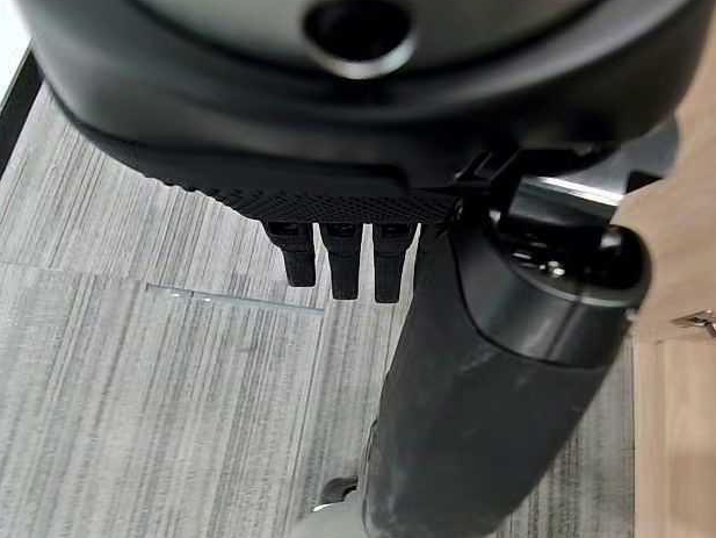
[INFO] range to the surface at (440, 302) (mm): 61
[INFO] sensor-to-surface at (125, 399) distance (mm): 563
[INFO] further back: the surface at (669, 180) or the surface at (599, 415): surface at (599, 415)
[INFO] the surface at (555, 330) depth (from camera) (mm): 51
